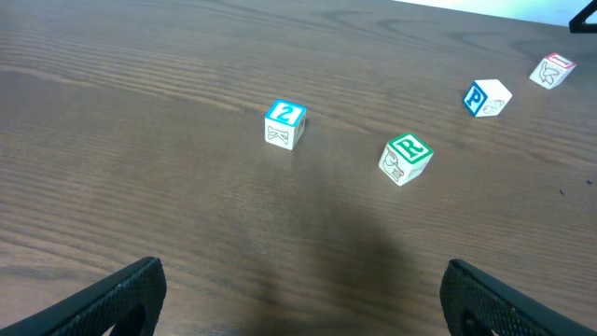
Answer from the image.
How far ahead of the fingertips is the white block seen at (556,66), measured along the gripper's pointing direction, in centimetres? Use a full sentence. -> The along-axis distance from the fingertips to the white block seen at (556,66) works out to 31.8 cm.
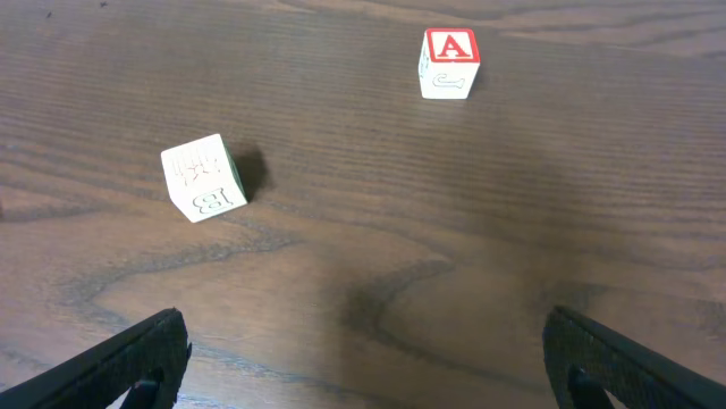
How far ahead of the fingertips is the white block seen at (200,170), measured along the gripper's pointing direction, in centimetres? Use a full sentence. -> The along-axis distance from the fingertips to the white block seen at (200,170) works out to 9.8 cm.
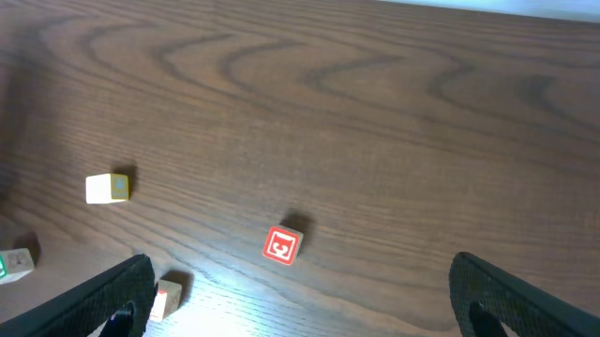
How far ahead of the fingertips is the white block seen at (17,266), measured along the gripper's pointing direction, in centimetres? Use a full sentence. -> The along-axis distance from the fingertips to the white block seen at (17,266) works out to 19.6 cm.
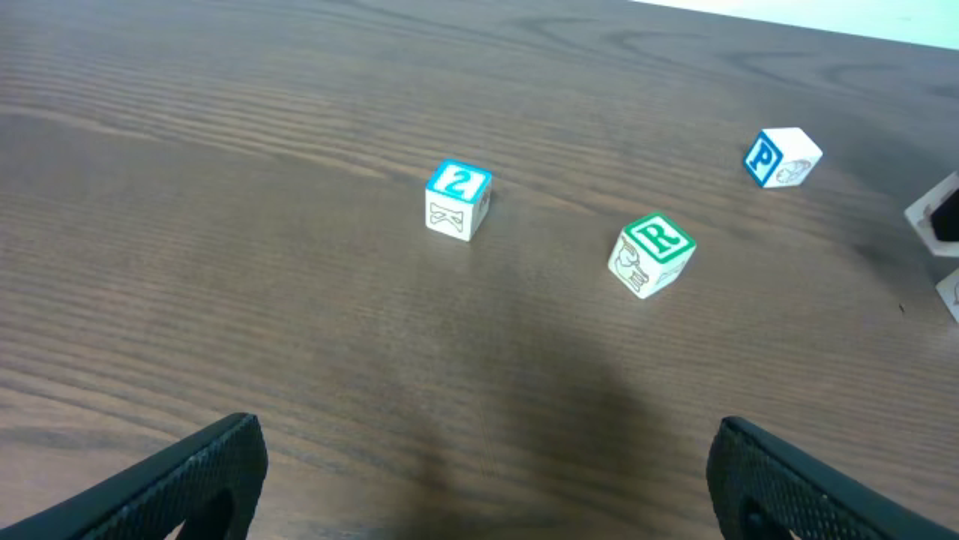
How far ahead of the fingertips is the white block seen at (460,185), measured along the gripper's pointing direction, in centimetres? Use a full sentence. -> The along-axis distance from the fingertips to the white block seen at (460,185) works out to 18.8 cm.
